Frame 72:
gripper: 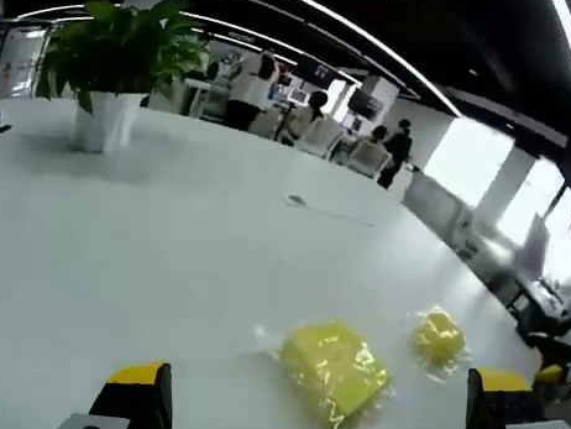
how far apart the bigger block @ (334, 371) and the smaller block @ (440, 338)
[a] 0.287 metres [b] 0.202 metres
b
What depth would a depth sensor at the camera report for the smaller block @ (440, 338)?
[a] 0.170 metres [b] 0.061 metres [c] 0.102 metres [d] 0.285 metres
d
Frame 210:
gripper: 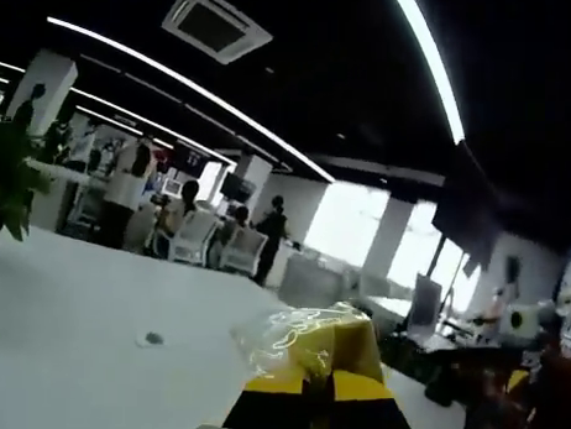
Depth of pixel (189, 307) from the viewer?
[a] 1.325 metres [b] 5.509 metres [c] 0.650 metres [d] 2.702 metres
c
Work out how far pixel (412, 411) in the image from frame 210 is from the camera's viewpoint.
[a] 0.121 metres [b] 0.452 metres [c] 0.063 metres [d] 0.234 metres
b
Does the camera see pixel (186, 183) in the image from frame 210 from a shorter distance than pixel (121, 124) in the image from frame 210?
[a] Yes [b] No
a
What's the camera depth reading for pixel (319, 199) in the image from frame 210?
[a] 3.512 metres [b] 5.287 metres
b
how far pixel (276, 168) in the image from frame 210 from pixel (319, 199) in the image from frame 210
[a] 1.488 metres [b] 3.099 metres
a
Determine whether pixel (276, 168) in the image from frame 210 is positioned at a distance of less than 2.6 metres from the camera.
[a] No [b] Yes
a
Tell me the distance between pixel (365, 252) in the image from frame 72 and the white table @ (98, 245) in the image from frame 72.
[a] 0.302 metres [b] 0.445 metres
b
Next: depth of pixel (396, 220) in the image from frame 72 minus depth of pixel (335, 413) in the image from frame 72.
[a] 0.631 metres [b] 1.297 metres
a
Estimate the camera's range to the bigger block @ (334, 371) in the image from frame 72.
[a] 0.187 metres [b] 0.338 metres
a
